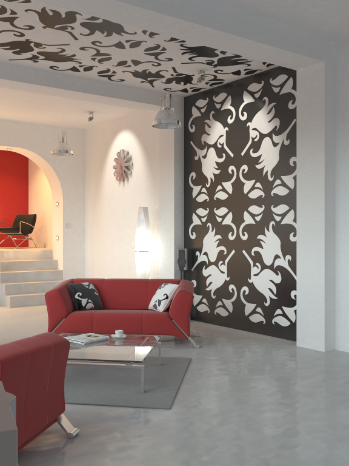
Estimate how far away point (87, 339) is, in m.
5.303
